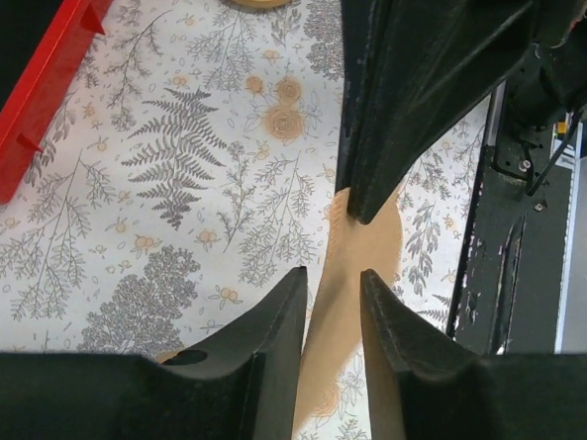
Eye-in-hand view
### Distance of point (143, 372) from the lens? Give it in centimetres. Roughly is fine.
4 cm.

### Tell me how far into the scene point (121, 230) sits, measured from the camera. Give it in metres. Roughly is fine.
0.43 m.

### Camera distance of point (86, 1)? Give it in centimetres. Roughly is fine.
41 cm.

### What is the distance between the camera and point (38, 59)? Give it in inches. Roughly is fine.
15 in.

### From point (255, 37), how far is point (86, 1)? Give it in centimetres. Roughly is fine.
17 cm.

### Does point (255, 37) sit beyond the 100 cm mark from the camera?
No.

